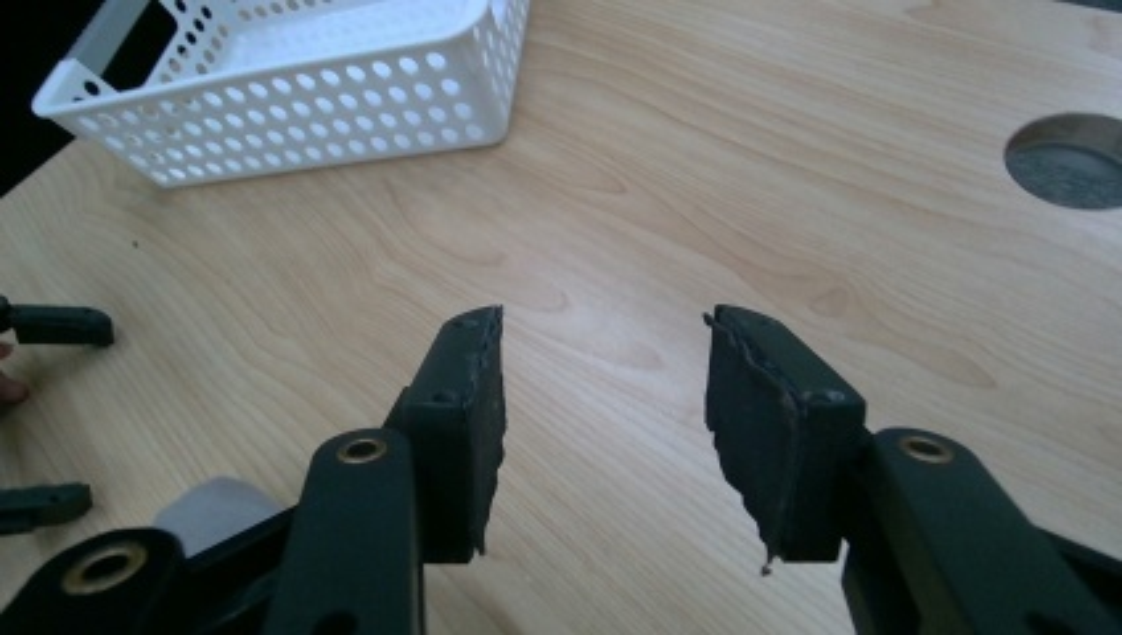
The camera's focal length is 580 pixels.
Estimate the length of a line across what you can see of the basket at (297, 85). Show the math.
Physical size ≈ 26.5 cm
Edges: (38, 93), (512, 93)
Size in the image = 512 - 38 = 474 px
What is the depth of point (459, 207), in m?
0.30
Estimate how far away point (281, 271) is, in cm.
31.0
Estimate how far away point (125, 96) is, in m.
0.30
